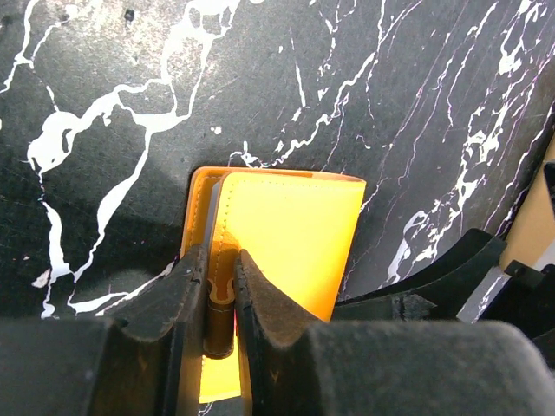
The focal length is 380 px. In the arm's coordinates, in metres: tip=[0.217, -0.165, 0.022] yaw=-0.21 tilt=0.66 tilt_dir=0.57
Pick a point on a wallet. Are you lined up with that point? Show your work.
Wallet: pixel (277, 212)
Spot straight below the gripper: (218, 256)
Offset right in the image ≈ 0.024 m
Offset up in the image ≈ 0.016 m
Image right, in the arm's axes = (cos(yaw), sin(yaw)) = (cos(-0.21), sin(-0.21)) = (0.978, -0.208)
Image up, in the arm's axes = (-sin(yaw), cos(yaw)) = (0.208, 0.978)
Move = offset right · image right + offset up · image up = 0.024 · (0.978, -0.208) + 0.016 · (0.208, 0.978) = (0.027, 0.011) m
Goal = tip + move = (0.217, -0.165) + (0.027, 0.011) = (0.244, -0.154) m
Length of the move = √(0.027² + 0.011²) = 0.029 m
Lined up (within 0.02 m)? 0.029 ≥ 0.02, so no
